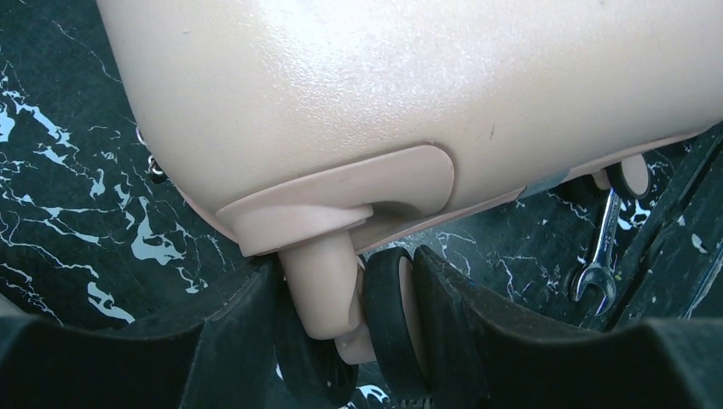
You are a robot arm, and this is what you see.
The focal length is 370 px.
Would the wrench at (596,276) be in the half of this photo touching the neighbouring image if the neighbour went on the right? Answer: yes
To crop this photo so the wrench at (596,276) is cut out but the wheel at (320,378) stays in, which side should be trimmed: left or right? Answer: right
If a background remover erased everything farther away than the nearer of the wheel at (320,378) and the wrench at (596,276), would the wheel at (320,378) survive? Answer: yes
If a photographer sorted just the wheel at (320,378) and the wrench at (596,276) into near and far layers, would the wrench at (596,276) go in the background or the foreground? Answer: the background
